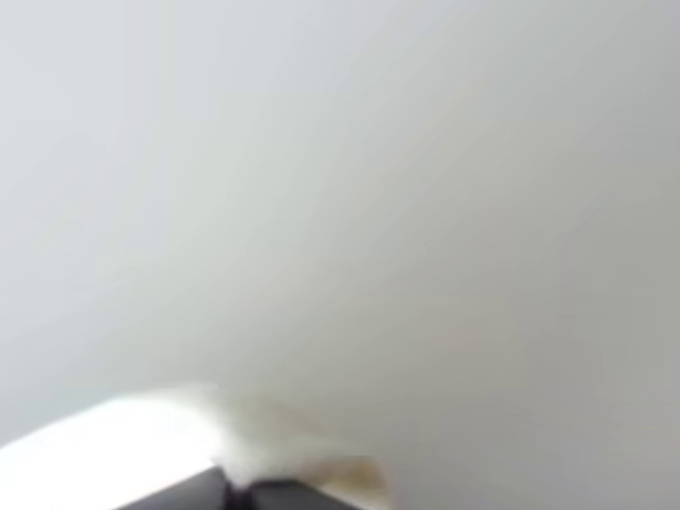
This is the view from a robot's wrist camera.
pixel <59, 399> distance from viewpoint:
25 in
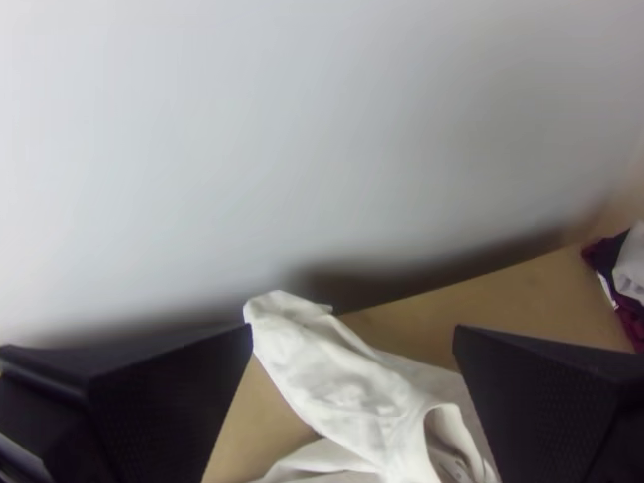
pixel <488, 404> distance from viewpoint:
3 in
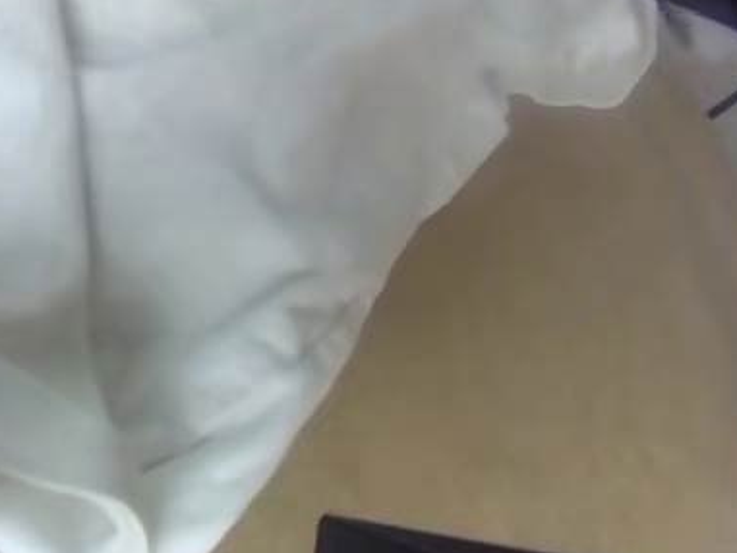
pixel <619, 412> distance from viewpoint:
11 in
